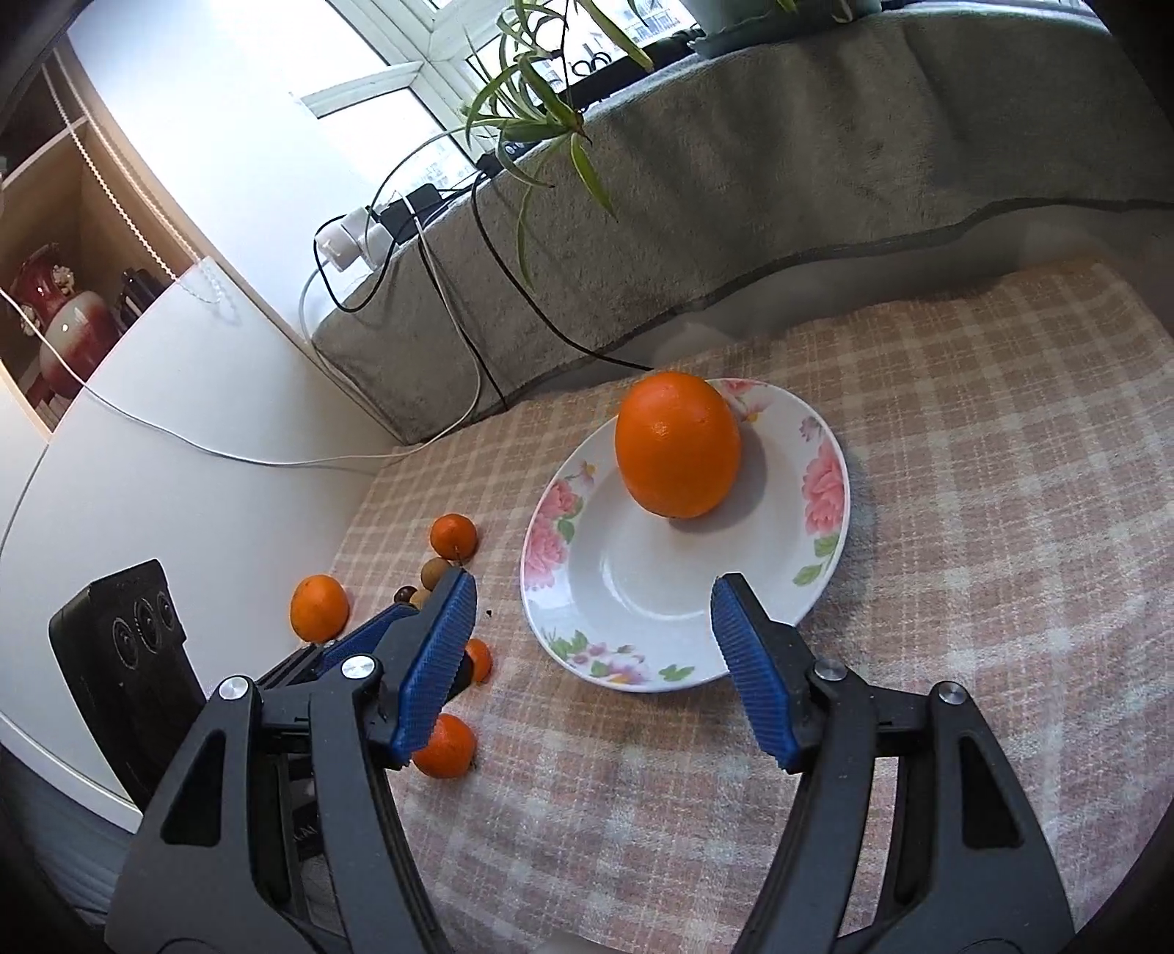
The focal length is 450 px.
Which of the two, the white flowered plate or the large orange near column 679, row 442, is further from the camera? The white flowered plate.
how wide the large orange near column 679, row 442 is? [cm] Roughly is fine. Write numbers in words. Six centimetres.
